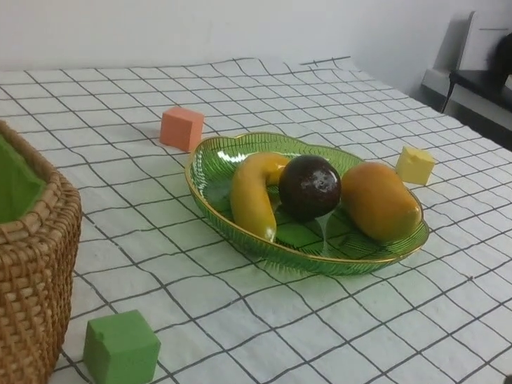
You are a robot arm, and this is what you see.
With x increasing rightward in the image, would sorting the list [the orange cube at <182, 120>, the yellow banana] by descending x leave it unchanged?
no
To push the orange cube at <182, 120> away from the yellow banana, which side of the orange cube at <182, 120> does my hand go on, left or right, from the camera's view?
right
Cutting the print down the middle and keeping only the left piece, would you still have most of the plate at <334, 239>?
no
